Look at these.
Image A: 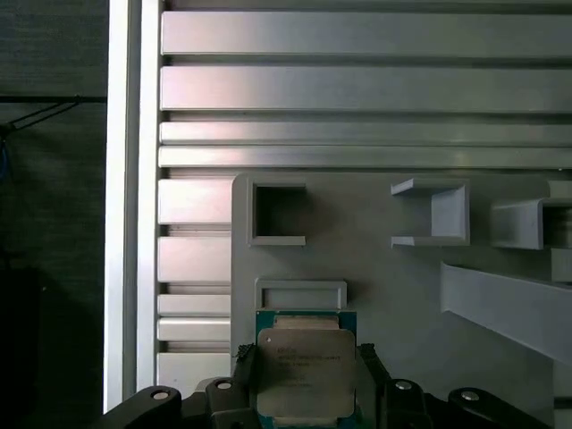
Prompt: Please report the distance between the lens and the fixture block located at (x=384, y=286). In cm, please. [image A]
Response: That's 23.7 cm.

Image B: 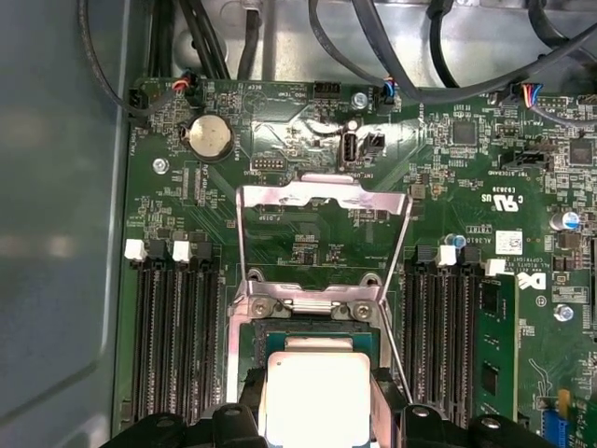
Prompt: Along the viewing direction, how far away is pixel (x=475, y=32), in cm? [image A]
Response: Its depth is about 24.9 cm.

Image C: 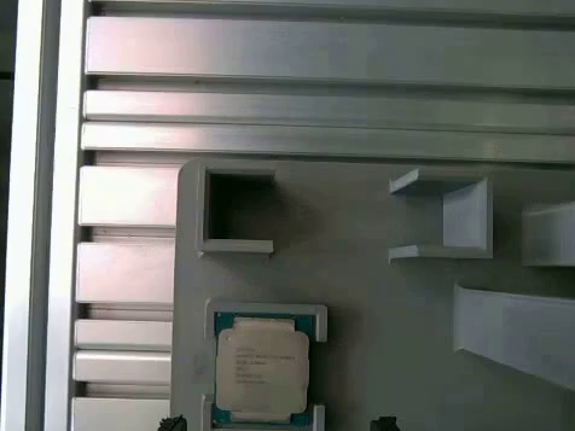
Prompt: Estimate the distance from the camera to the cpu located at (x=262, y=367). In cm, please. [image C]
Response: 24.6 cm, roughly.

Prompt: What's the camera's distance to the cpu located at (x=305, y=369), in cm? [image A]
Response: 15.1 cm, roughly.

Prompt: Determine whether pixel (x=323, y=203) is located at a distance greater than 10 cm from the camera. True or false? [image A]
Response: True

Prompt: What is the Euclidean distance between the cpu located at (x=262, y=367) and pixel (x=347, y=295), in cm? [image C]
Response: I get 6.2 cm.

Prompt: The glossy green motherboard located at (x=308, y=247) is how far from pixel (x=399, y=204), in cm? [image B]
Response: I'd say 5.8 cm.

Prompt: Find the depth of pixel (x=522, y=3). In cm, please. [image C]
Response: I'd say 30.1 cm.

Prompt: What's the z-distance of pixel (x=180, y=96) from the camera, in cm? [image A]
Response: Estimated at 24.7 cm.

